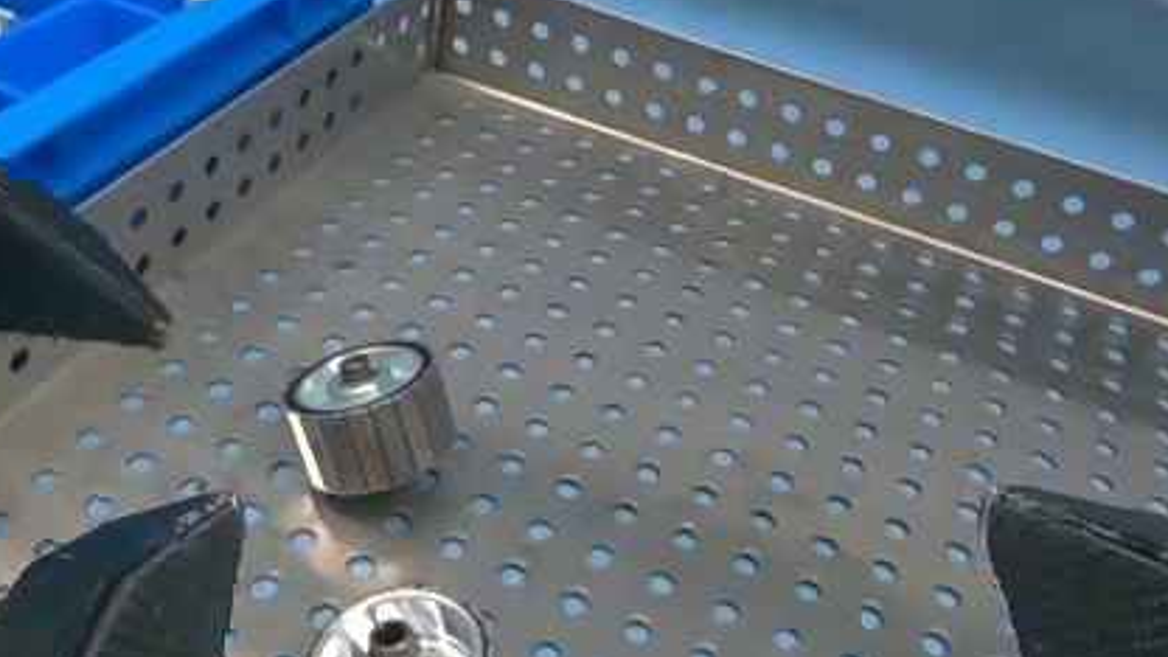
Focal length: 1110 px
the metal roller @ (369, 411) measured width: 3.5 cm.
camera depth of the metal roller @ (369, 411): 24.6 cm.
